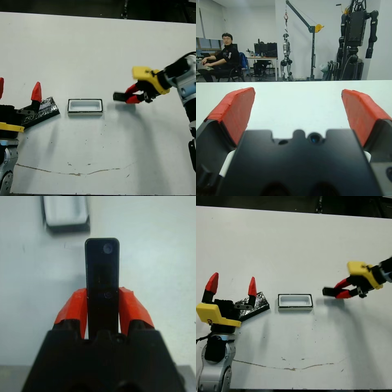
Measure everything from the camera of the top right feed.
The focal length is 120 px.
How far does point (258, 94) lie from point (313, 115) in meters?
0.265

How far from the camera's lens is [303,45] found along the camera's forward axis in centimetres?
292.6

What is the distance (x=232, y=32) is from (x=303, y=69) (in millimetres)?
2680

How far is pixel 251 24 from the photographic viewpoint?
3798mm

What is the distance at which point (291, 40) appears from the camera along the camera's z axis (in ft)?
9.675

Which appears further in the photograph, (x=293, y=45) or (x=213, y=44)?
(x=213, y=44)

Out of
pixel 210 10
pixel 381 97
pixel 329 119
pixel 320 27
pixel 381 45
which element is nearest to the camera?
pixel 329 119

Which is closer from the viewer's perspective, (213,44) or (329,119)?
(329,119)

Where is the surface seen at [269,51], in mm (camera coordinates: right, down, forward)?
(-639, -1213, 3336)

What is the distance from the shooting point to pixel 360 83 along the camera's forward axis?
0.630m

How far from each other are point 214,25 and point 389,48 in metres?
4.669

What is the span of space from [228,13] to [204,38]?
3.447 feet

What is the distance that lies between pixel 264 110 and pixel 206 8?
4878mm

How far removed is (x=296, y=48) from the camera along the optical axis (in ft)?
9.806

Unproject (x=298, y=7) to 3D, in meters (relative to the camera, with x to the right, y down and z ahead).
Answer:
(0.094, -1.927, 2.689)

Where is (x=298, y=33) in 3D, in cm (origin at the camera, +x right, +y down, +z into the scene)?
(10.1, -146.7, 286.7)

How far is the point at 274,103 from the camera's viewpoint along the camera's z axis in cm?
39.6

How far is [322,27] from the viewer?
2762mm

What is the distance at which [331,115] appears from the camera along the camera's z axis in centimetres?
31.5

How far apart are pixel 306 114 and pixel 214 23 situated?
194.82 inches

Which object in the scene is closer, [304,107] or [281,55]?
[304,107]

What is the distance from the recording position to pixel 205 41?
12.552 feet

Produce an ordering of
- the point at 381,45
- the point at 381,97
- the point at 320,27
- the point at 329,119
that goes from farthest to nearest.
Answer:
the point at 320,27 → the point at 381,45 → the point at 381,97 → the point at 329,119
